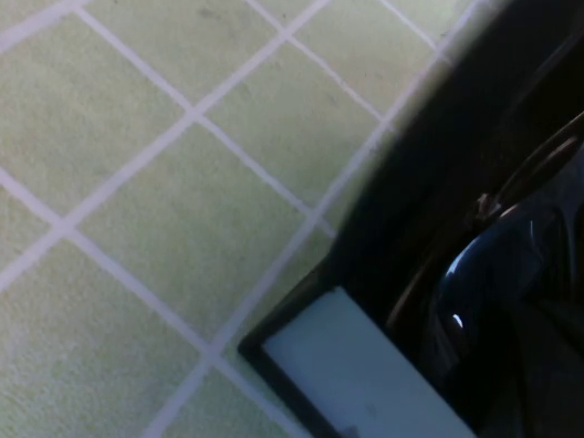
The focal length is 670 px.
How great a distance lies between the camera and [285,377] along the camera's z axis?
137 mm

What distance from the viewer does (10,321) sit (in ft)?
0.400

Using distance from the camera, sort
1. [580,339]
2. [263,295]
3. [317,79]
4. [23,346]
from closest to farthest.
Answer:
[580,339] → [23,346] → [263,295] → [317,79]

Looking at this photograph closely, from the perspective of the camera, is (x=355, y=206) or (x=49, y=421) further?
(x=355, y=206)

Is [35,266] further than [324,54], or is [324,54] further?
[324,54]

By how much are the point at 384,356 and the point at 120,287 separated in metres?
0.054

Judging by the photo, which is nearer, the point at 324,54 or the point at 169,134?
the point at 169,134

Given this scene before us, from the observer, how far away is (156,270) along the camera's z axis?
14.1 centimetres

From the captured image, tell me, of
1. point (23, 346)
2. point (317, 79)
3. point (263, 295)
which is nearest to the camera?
point (23, 346)

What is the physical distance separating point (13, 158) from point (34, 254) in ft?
0.072

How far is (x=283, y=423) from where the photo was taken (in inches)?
5.46

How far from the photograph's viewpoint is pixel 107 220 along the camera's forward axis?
5.53 inches

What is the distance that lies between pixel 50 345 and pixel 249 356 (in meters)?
0.040

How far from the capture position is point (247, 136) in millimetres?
170

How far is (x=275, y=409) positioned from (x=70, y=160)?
69 millimetres

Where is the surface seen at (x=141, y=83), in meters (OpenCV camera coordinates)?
(-0.037, -0.033, 0.162)

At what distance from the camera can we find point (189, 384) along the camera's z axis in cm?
13.3

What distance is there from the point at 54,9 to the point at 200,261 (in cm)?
7.1

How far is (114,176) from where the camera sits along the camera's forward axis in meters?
0.146

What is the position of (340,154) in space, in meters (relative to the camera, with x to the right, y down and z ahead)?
(0.013, -0.018, 0.184)

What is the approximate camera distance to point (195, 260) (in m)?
0.146

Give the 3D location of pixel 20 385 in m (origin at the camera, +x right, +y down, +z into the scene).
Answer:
(-0.048, 0.029, 0.118)
